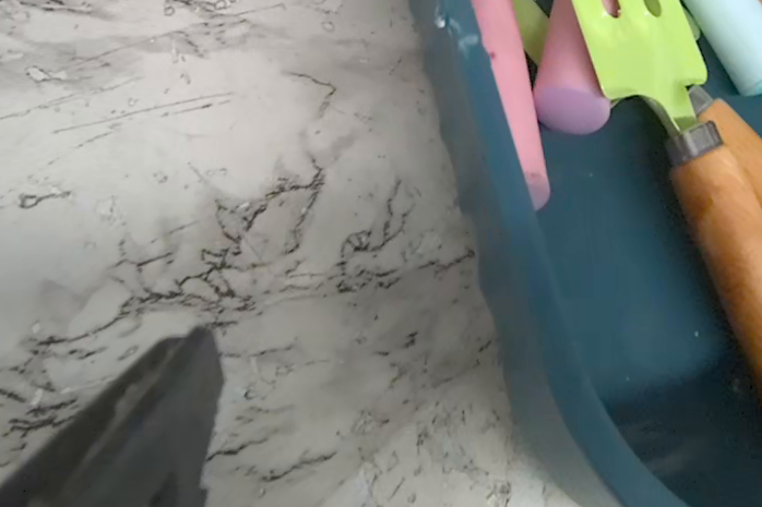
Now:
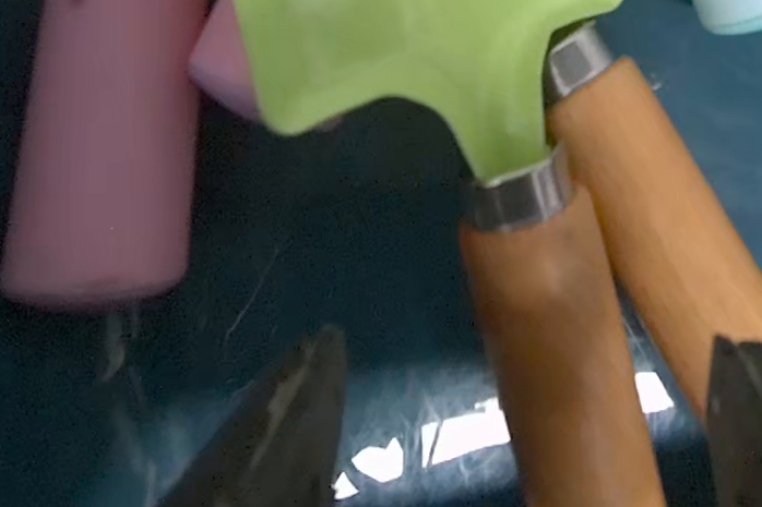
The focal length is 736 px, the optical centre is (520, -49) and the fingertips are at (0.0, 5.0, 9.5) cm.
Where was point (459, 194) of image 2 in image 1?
[663, 151]
